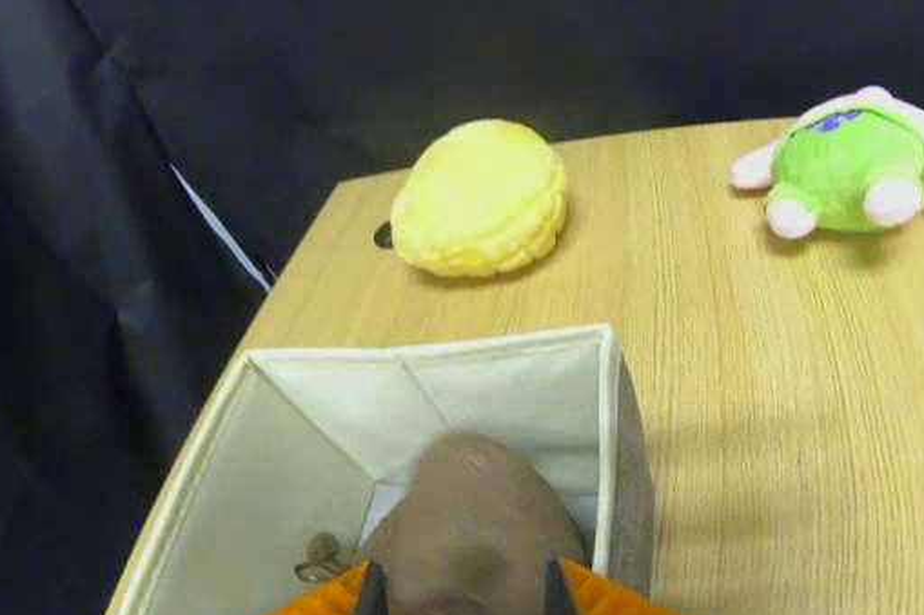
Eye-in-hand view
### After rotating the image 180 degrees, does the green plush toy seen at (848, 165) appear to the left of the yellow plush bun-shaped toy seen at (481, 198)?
Yes.

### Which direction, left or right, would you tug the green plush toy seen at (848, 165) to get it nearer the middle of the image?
Left.

